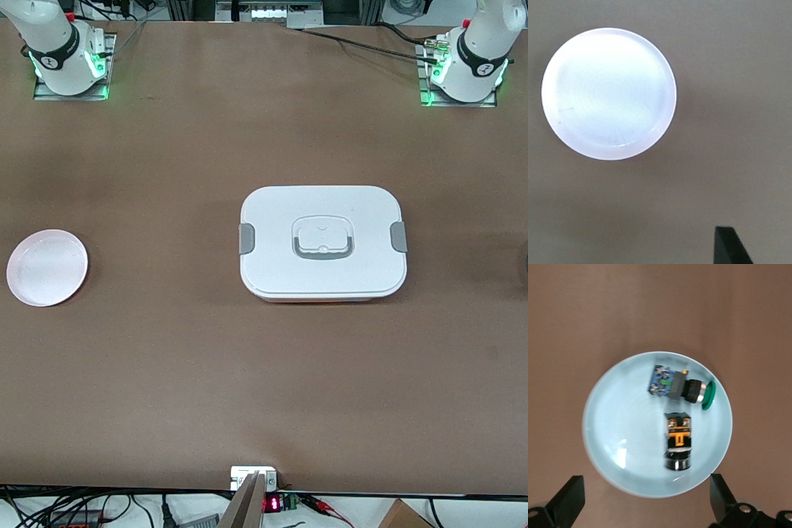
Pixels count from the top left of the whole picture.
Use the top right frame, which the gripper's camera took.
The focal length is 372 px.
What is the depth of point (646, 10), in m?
0.501
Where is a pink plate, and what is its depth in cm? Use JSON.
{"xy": [609, 94], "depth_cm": 52.3}
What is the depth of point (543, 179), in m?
0.556
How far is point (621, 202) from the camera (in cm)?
56.2
